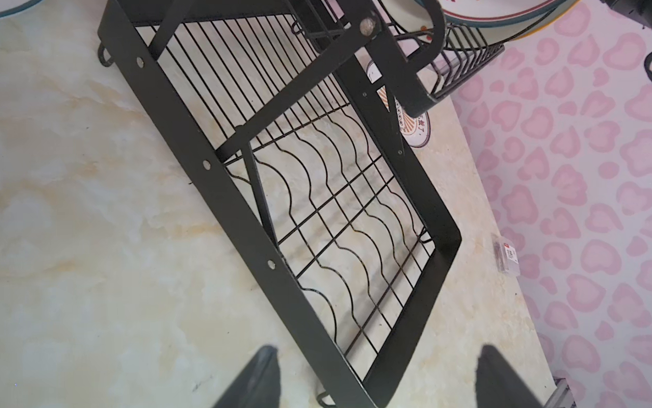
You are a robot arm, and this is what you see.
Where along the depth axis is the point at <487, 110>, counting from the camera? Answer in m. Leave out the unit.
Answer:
0.831
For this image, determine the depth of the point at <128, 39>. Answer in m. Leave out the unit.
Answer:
0.301
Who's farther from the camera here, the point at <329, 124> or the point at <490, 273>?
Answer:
point at <490, 273>
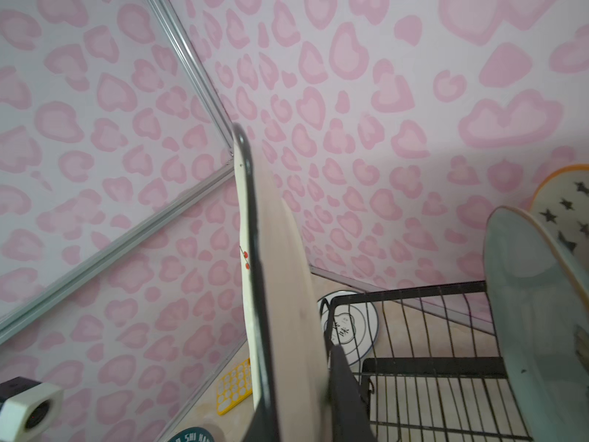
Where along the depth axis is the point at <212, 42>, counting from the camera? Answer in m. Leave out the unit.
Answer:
0.566
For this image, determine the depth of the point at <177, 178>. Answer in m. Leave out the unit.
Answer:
0.644
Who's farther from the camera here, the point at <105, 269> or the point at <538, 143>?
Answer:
point at <105, 269>
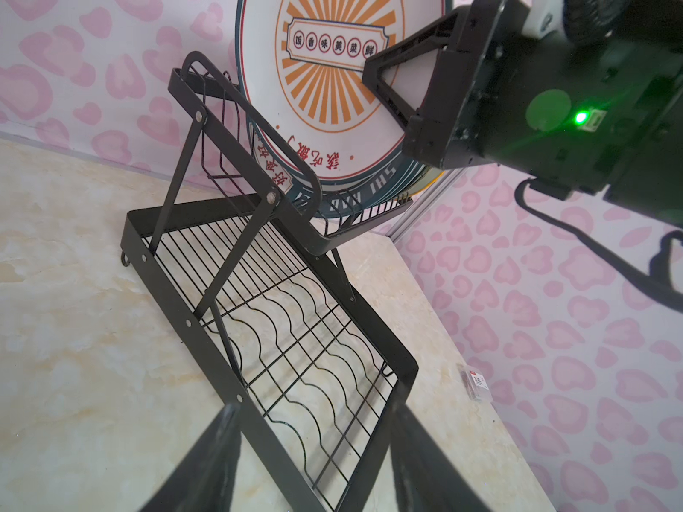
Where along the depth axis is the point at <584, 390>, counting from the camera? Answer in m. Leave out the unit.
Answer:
0.648
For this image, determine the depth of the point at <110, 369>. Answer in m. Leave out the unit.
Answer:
0.280
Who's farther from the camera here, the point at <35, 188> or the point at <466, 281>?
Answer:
point at <466, 281>
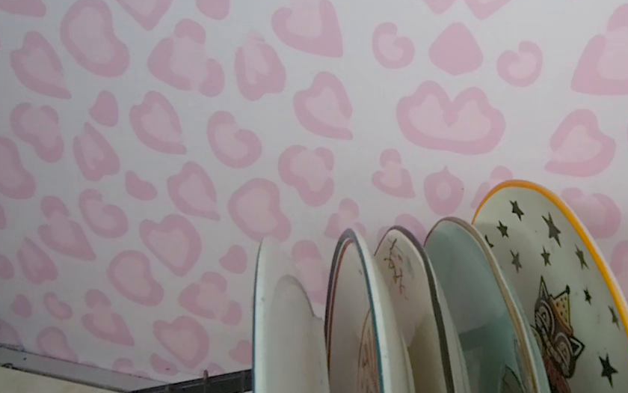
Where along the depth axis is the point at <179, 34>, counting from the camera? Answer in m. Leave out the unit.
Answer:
0.530
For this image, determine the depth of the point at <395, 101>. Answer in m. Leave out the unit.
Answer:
0.466
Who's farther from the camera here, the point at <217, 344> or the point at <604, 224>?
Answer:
point at <217, 344>
